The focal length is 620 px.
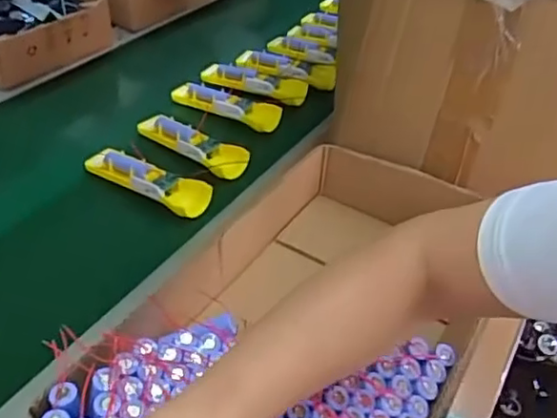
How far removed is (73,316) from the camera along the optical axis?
77.4 cm

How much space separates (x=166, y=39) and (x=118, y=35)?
0.270 ft

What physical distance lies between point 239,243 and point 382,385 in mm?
245

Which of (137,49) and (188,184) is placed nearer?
(188,184)

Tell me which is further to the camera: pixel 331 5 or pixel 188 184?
pixel 331 5

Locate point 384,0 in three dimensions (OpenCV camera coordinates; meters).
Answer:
(0.105, -0.206, 0.603)

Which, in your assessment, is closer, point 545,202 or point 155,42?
point 545,202

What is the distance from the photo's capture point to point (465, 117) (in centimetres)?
60.8

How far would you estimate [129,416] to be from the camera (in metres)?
0.421

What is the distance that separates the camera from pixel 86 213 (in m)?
0.734

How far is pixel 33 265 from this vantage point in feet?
2.428

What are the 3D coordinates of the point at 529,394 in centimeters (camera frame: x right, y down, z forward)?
(34.9, 25.8, 84.9)

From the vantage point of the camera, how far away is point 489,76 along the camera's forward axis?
22.91 inches

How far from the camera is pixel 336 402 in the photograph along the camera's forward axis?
1.451 feet

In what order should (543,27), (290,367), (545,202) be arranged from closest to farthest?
(545,202) < (290,367) < (543,27)

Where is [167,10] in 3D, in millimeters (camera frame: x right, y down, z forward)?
(-194, -348, 1083)

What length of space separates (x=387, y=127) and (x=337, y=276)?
0.289 metres

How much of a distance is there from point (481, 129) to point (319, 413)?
1.088 ft

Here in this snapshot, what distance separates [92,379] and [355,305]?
192 mm

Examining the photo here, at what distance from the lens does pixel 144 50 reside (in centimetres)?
101.8

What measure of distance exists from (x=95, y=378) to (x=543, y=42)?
18.36 inches

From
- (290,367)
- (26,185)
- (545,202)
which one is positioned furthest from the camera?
(26,185)

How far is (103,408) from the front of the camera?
1.390 ft
